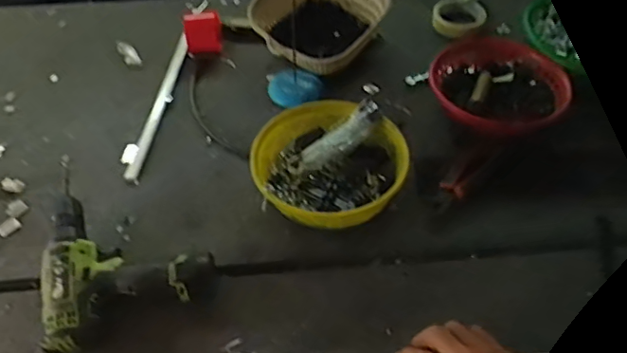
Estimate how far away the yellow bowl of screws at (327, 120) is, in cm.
68.5
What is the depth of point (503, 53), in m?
0.737
